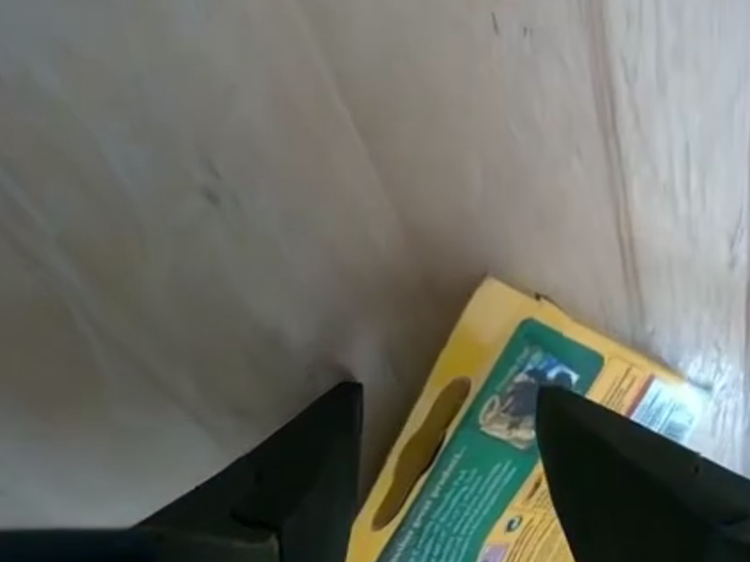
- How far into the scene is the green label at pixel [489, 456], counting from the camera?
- 12.8 cm
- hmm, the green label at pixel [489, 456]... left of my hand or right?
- right
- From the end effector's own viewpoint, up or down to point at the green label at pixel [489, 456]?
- down
